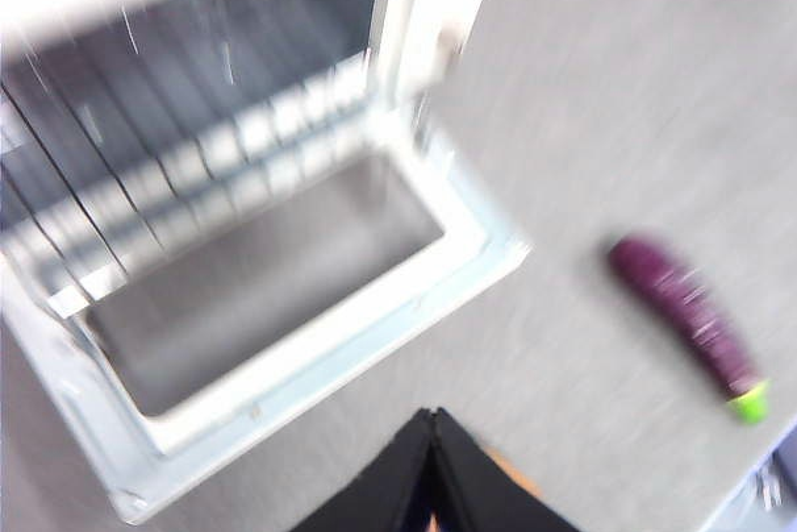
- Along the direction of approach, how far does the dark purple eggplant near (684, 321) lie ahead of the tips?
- Estimated 12.5 in.
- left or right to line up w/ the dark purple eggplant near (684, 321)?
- Looks like right.
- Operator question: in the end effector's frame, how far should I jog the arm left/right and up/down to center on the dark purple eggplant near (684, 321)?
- It's 7.5 in right and 3.9 in down.
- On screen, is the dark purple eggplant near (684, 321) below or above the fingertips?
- In the 2D image, the dark purple eggplant near (684, 321) is above the fingertips.
